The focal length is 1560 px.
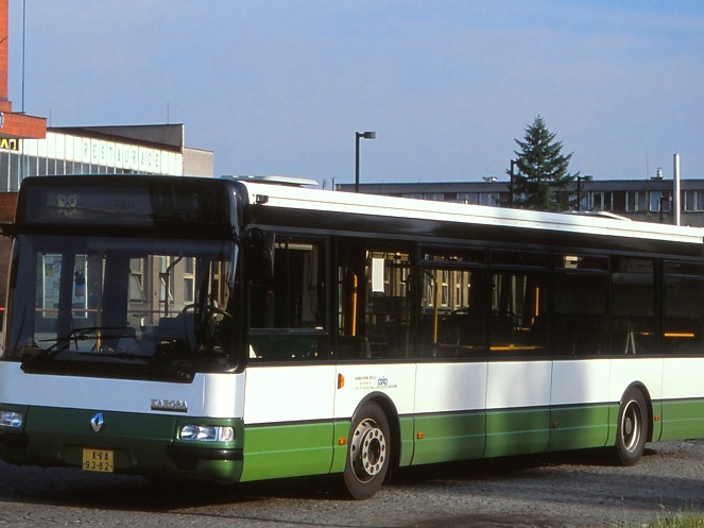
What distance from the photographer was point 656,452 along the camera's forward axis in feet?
63.1

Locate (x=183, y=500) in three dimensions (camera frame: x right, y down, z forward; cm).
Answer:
(-138, 194, 1268)

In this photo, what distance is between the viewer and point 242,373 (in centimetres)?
1171

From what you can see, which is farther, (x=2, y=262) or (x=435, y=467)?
(x=2, y=262)

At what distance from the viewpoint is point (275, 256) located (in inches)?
484

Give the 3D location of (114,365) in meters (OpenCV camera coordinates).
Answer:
(-1.81, 0.78, 11.83)

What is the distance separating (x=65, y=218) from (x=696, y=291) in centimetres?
879

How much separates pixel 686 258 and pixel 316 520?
8.13m

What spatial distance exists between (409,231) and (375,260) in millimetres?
602

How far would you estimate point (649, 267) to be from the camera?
17.6 m

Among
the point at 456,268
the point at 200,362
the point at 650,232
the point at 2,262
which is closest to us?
the point at 200,362

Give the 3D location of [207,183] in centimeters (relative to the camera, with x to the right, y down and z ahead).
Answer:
(-110, -62, 1187)

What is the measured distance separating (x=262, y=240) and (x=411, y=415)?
2723mm

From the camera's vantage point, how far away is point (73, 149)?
76.0m

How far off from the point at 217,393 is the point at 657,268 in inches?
302

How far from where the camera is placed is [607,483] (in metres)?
15.1

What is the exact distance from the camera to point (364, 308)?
13.2 meters

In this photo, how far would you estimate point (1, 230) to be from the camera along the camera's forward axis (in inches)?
503

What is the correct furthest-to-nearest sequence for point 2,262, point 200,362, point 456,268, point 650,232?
1. point 2,262
2. point 650,232
3. point 456,268
4. point 200,362

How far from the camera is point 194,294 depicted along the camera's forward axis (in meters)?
11.8

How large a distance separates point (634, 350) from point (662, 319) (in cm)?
76

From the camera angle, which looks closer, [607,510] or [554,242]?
[607,510]

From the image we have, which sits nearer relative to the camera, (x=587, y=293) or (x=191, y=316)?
(x=191, y=316)
